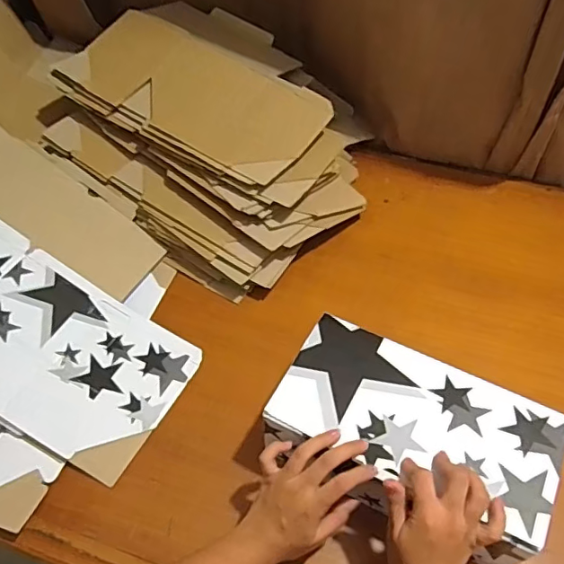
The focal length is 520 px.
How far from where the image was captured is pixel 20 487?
0.566 metres

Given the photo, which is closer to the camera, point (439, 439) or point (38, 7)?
point (439, 439)

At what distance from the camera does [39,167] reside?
30.35 inches

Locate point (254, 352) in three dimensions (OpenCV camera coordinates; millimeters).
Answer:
(-36, 93, 684)

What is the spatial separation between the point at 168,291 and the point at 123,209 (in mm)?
144

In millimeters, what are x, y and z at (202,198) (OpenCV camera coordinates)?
(-113, -117, 750)

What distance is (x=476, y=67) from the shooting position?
2.501 feet

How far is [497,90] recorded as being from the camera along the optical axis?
2.536 feet

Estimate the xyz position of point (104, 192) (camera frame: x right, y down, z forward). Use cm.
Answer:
(-26.4, -13.2, 78.8)

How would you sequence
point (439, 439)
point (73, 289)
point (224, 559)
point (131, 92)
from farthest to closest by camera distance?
point (131, 92), point (73, 289), point (439, 439), point (224, 559)

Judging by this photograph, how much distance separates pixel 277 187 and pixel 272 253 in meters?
0.091

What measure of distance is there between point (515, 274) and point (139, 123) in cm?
59.0

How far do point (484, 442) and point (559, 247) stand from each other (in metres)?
0.414

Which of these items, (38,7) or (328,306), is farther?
(38,7)

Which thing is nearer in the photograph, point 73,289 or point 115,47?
point 73,289

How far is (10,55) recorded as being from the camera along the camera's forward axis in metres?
0.917

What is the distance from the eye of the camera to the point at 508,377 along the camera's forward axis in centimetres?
66.7

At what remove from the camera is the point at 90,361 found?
2.154 ft

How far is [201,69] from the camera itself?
0.802 meters

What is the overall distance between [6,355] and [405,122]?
0.681 metres

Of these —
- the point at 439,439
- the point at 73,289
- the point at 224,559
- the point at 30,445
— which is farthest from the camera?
the point at 73,289

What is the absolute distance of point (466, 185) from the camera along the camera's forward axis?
2.905 ft

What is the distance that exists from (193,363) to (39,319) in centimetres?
20.6
